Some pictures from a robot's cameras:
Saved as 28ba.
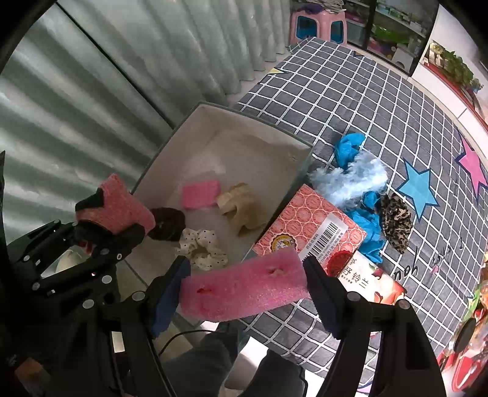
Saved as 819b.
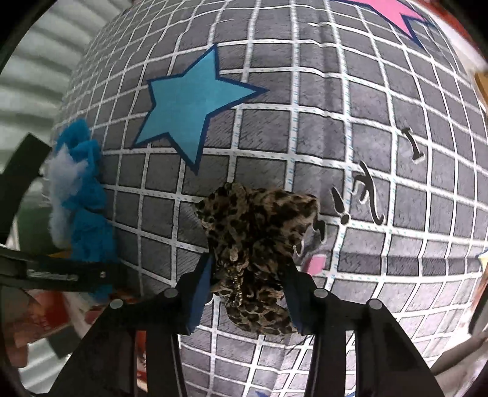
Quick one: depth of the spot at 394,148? 4.4 in
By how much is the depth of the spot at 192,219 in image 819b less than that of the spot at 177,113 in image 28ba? 24.5 in
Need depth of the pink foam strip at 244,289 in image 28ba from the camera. 3.4 in
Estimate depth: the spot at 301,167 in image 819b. 5.2 in
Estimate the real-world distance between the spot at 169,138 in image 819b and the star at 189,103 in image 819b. 1.6 in
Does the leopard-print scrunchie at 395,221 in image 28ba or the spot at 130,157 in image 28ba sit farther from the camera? the spot at 130,157 in image 28ba
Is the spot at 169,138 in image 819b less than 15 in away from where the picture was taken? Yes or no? yes
